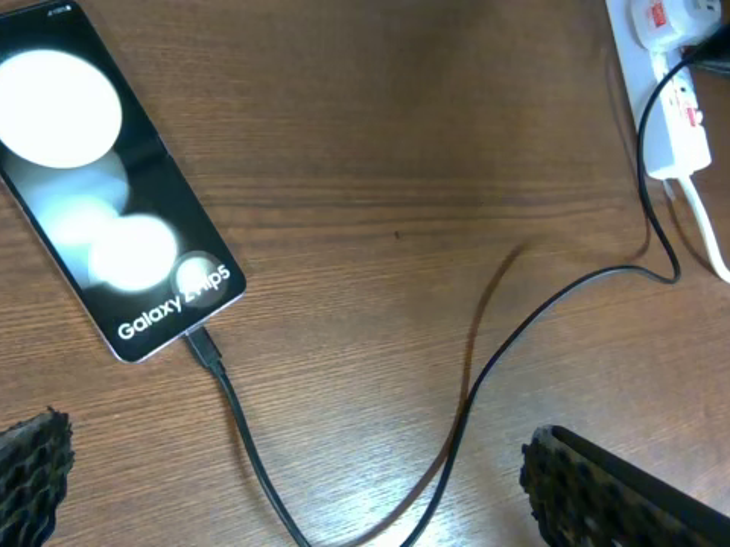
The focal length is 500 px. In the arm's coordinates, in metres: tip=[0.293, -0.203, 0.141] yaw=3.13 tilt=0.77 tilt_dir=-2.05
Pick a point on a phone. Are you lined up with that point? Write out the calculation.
Phone: pixel (25, 69)
Where the gripper would land if it went straight down: (173, 408)
Error right in the picture: about -0.078 m
Error up in the picture: about 0.148 m
Picture right, in the arm's axes = (cos(yaw), sin(yaw)) = (cos(3.13), sin(3.13)) = (-1.000, 0.012)
Picture up, in the arm's axes = (-sin(yaw), cos(yaw)) = (-0.012, -1.000)
Move = error right * picture right + error up * picture up = -0.078 * (-1.000, 0.012) + 0.148 * (-0.012, -1.000) = (0.076, -0.149) m
Goal = tip + move = (0.293, -0.203) + (0.076, -0.149) = (0.369, -0.352) m
Length of the move = sqrt(0.076^2 + (-0.149)^2) = 0.167 m
Lined up (within 0.02 m)? 0.167 >= 0.02, so no
